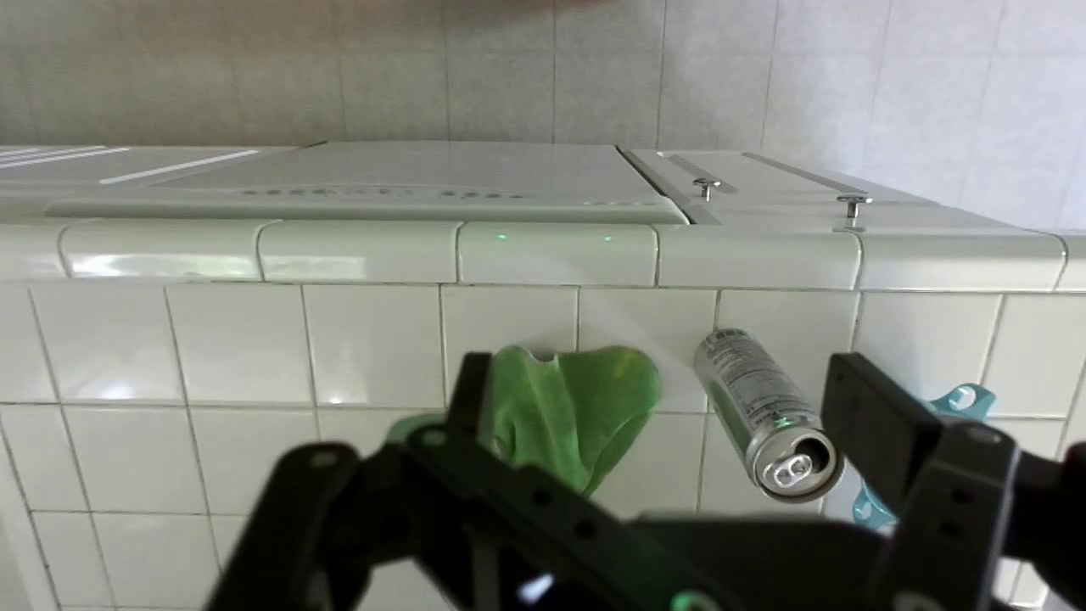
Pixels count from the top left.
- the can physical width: 5.0 cm
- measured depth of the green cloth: 50.5 cm
